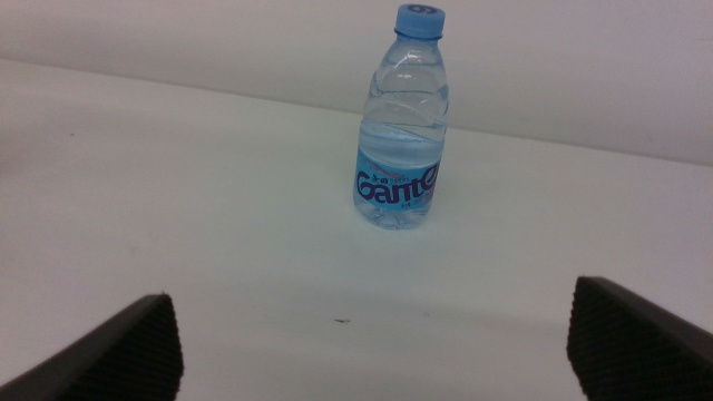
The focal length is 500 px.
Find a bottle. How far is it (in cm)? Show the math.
Pixel: (402, 129)
Edge pixels: (363, 110), (446, 123)
Span in the image = √((446 - 363)² + (123 - 110)²) = 84 px
True span ≈ 5.9 cm
Distance = focal length · true span / span in the image = 500 · 5.9 / 84 = 35.1 cm
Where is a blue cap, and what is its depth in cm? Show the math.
Pixel: (419, 18)
Edge pixels: (396, 18), (443, 25)
Span in the image = √((443 - 396)² + (25 - 18)²) = 48 px
True span ≈ 2.9 cm
Distance = focal length · true span / span in the image = 500 · 2.9 / 48 = 30.2 cm
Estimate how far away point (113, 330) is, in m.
0.102
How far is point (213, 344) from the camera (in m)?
0.291
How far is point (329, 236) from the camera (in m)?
0.386
